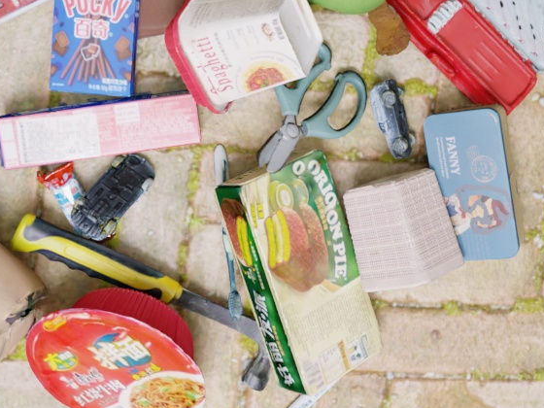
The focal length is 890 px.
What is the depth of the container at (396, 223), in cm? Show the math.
Endpoints: (389, 177), (416, 286)
Physical size ≈ 12.2 cm
Size in pixels = √((416 - 389)² + (286 - 177)²) = 112 px
Depth = focal length × physical size / size in pixels = 890 × 12.2 / 112 = 96.9 cm
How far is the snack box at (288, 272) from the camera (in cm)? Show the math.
Endpoints: (254, 168), (324, 390)
Physical size ≈ 25.0 cm
Size in pixels = √((324 - 254)² + (390 - 168)²) = 233 px
Depth = focal length × physical size / size in pixels = 890 × 25.0 / 233 = 95.5 cm
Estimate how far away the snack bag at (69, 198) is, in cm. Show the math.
Endpoints: (52, 168), (106, 241)
Physical size ≈ 9.8 cm
Size in pixels = √((106 - 52)² + (241 - 168)²) = 91 px
Depth = focal length × physical size / size in pixels = 890 × 9.8 / 91 = 95.8 cm
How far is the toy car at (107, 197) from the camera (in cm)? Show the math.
Endpoints: (143, 155), (83, 236)
Physical size ≈ 10.7 cm
Size in pixels = √((143 - 83)² + (236 - 155)²) = 101 px
Depth = focal length × physical size / size in pixels = 890 × 10.7 / 101 = 94.3 cm
